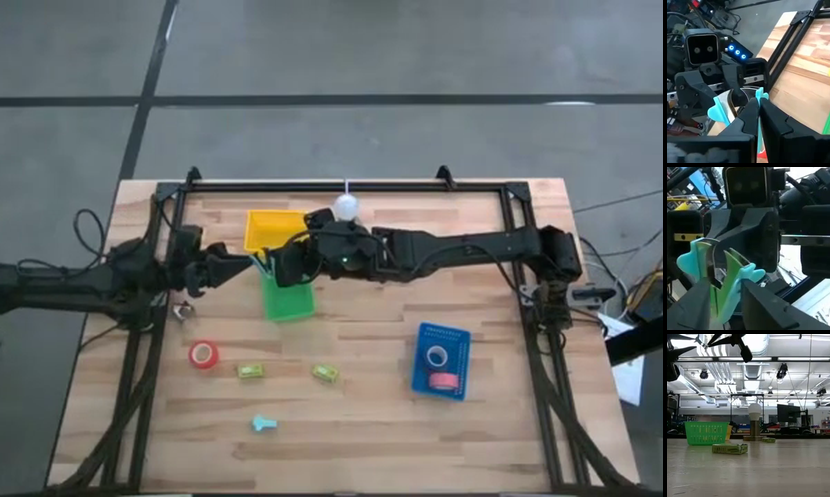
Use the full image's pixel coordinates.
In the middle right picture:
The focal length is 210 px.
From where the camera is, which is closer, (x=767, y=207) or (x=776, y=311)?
(x=776, y=311)

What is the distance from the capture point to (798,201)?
0.272m

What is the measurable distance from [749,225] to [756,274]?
0.071m

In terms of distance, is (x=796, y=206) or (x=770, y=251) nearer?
(x=770, y=251)

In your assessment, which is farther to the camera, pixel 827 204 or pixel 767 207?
pixel 827 204

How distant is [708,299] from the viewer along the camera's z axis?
0.088m

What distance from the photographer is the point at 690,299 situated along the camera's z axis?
7.7 cm

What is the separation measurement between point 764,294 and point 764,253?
0.112m

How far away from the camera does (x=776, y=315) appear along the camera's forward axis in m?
0.069

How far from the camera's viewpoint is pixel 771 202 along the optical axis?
0.234 metres

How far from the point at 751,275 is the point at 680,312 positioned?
67mm

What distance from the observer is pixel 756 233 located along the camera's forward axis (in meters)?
0.193

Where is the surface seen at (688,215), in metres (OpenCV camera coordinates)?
(-0.069, -0.038, 0.227)

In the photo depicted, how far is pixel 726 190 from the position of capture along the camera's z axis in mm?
231

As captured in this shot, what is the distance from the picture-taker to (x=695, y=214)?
0.752 ft

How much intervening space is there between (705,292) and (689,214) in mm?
162

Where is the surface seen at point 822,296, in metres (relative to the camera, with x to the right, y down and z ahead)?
(1.274, 0.843, 3.912)

